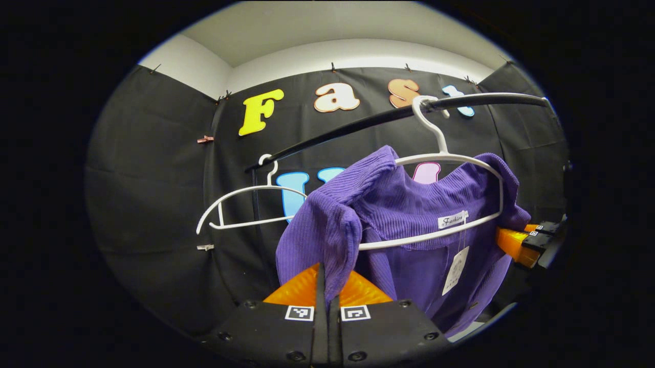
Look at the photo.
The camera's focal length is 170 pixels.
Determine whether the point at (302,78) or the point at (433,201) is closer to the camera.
point at (433,201)
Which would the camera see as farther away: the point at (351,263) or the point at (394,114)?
point at (394,114)
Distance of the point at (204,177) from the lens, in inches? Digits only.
31.2
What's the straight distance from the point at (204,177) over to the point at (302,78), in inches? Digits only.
36.2
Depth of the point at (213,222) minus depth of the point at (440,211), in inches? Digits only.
23.5
